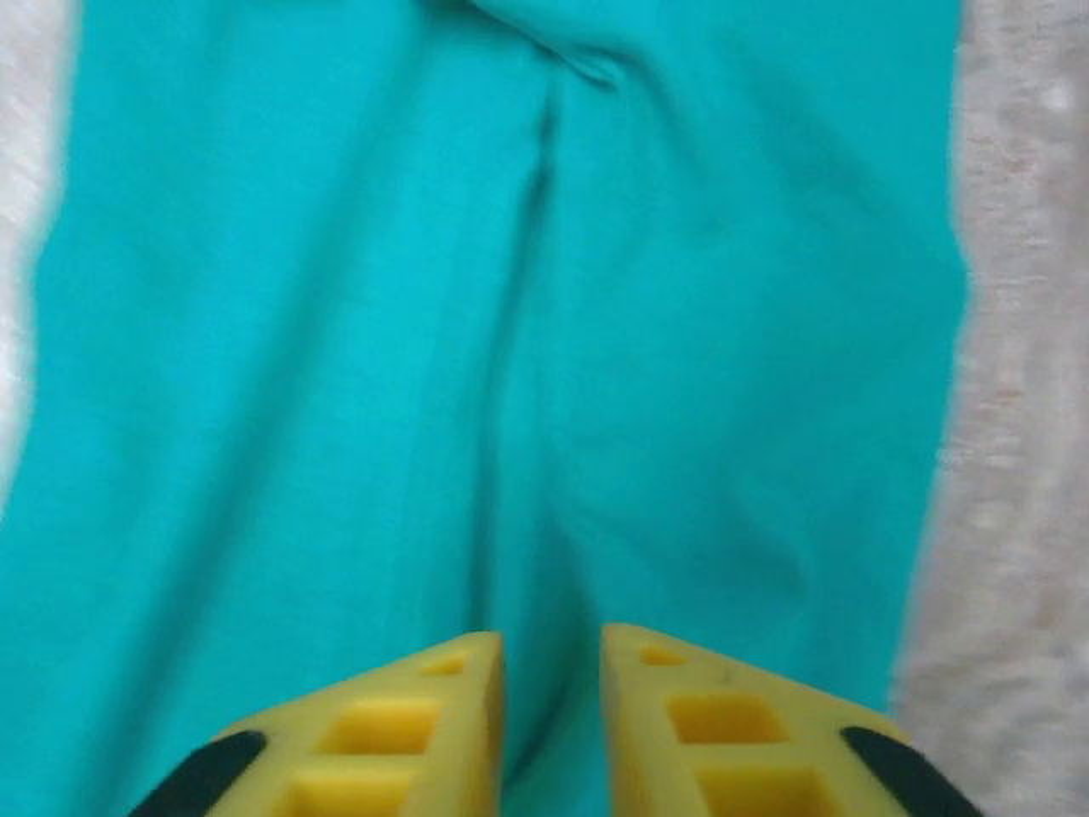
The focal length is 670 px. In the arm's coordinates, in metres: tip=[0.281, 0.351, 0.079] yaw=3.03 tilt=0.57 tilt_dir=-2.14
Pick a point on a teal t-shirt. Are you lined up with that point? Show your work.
Teal t-shirt: at (528, 319)
Spot straight below the gripper: (484, 587)
Gap right in the picture ≈ 0.010 m
Gap up in the picture ≈ 0.060 m
Picture right, in the arm's axes = (cos(yaw), sin(yaw)) = (cos(3.03), sin(3.03)) = (-0.994, 0.111)
Picture up, in the arm's axes = (-sin(yaw), cos(yaw)) = (-0.111, -0.994)
Move = gap right * picture right + gap up * picture up = 0.010 * (-0.994, 0.111) + 0.060 * (-0.111, -0.994) = (-0.017, -0.059) m
Target = tip + move = (0.281, 0.351) + (-0.017, -0.059) = (0.264, 0.292) m
Length of the move = sqrt((-0.017)^2 + (-0.059)^2) = 0.061 m
Lined up (within 0.02 m)? 0.061 >= 0.02, so no
